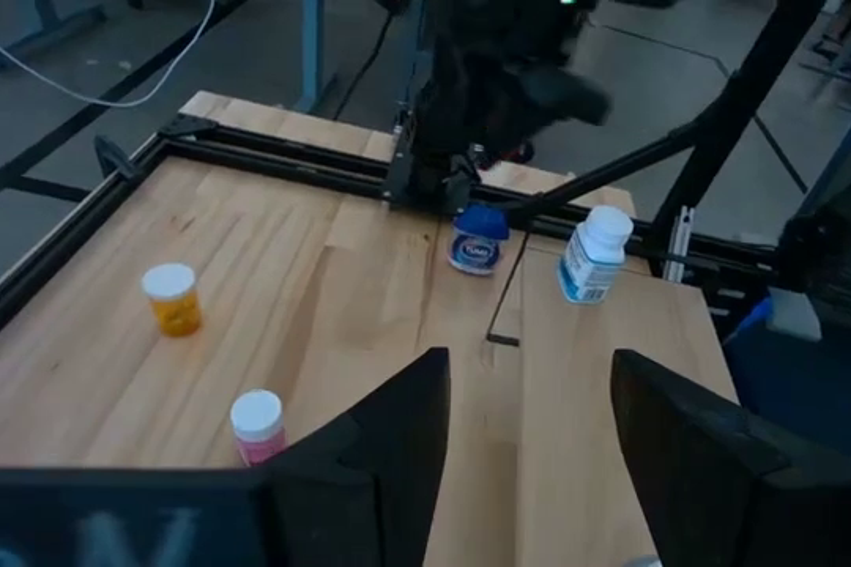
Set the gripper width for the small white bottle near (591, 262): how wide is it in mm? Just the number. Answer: 51
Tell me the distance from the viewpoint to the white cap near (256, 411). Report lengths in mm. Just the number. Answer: 411
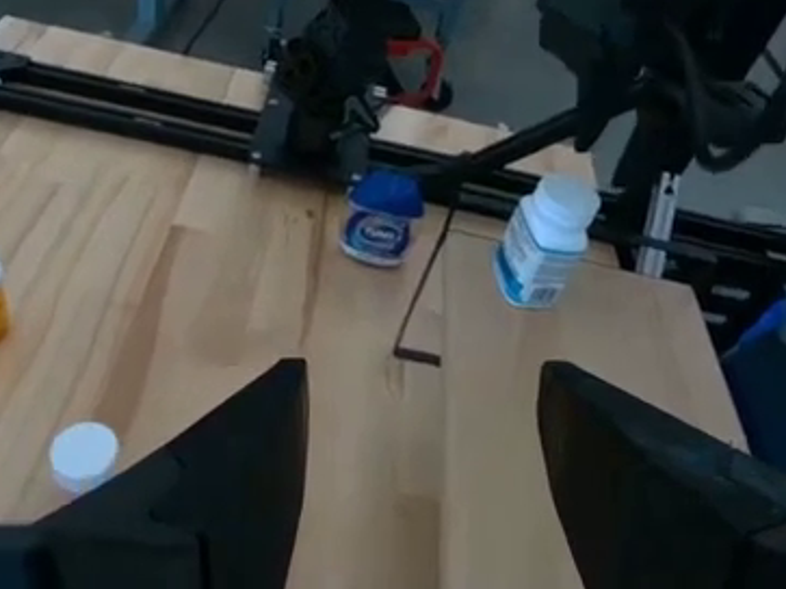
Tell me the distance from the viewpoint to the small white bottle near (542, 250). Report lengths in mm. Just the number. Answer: 446
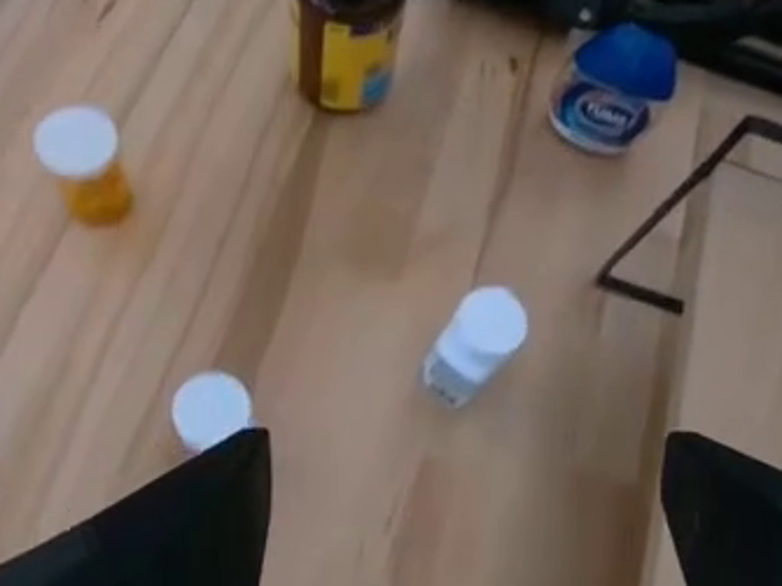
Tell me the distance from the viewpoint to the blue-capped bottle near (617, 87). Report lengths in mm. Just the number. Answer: 497
